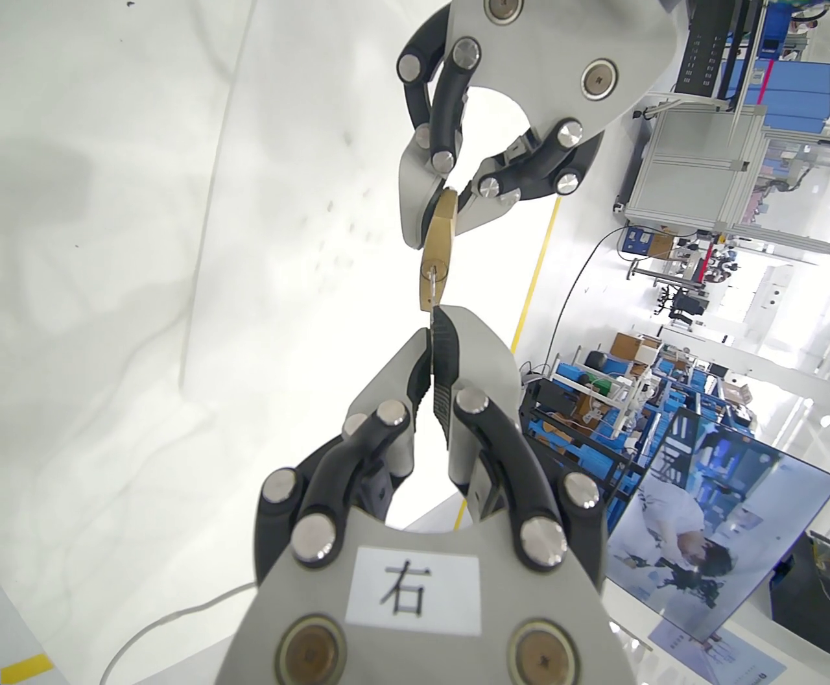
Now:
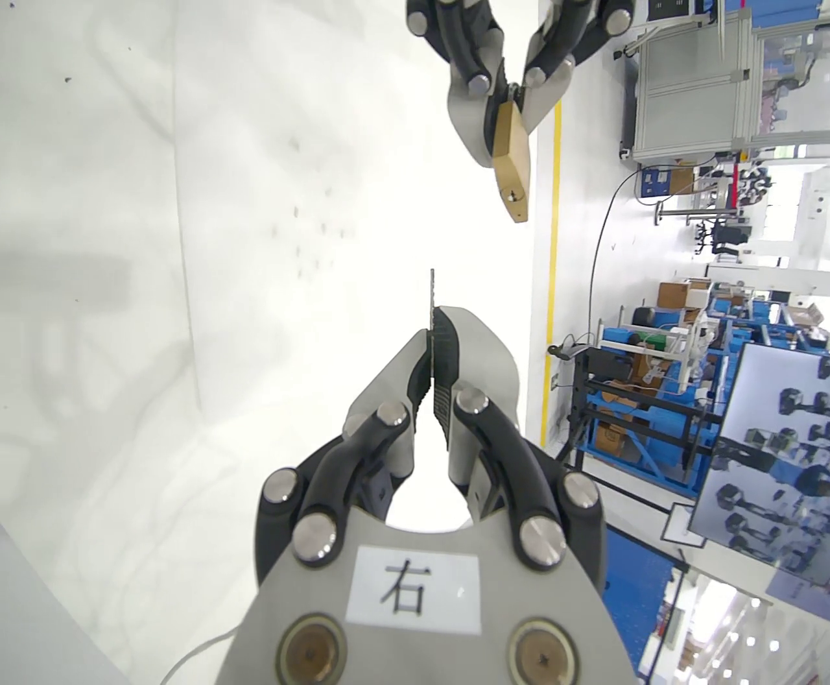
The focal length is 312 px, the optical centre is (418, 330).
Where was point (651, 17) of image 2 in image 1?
[676, 89]
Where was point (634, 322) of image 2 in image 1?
[587, 363]
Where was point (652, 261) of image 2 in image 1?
[615, 311]
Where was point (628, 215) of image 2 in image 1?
[606, 264]
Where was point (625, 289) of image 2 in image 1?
[586, 331]
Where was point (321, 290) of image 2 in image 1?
[334, 288]
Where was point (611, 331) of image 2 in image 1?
[565, 367]
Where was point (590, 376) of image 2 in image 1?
[536, 405]
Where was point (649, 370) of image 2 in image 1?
[590, 411]
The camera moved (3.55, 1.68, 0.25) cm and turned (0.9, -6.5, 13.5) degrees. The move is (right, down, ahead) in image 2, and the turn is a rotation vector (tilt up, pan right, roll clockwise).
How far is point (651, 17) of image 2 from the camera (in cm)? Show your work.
Same point in image 1: (676, 89)
Lens distortion: too large to triangulate
Depth ≈ 181.6 cm
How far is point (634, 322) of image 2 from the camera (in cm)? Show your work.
Same point in image 1: (587, 363)
Lens distortion: small
With the camera's turn undone = (587, 363) rotated by (-0.9, 6.5, -13.5) degrees = (640, 323)
Disparity in x = 640 − 634 = 6 px, too small to triangulate
Depth ≈ 351.4 cm
